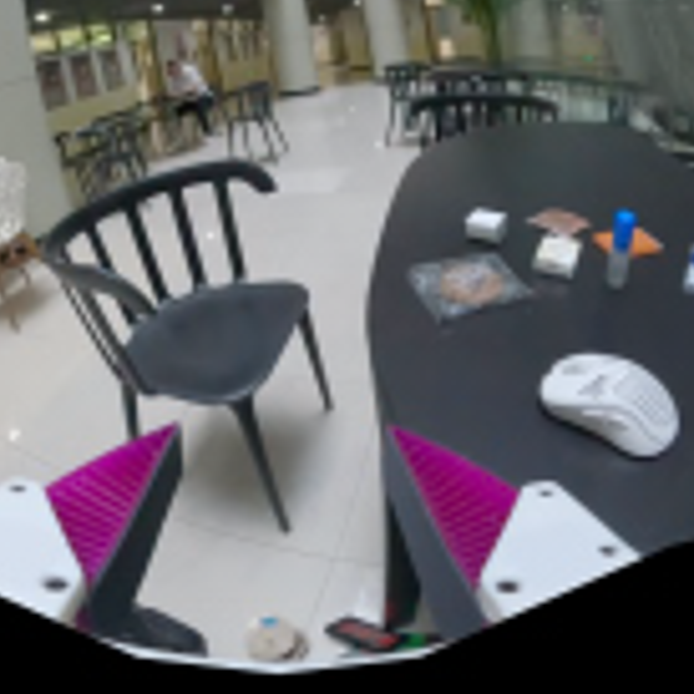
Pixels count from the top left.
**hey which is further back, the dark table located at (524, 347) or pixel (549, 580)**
dark table located at (524, 347)

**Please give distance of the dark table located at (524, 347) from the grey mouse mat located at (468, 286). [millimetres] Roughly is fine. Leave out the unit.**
97

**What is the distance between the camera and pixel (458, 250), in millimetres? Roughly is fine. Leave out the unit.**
530

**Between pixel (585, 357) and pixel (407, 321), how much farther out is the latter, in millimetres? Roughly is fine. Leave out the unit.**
109

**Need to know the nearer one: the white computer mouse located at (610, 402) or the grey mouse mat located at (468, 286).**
white computer mouse

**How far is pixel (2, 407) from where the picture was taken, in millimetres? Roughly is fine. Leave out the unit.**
1496

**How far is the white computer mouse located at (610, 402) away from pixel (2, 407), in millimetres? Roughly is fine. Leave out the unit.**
2079

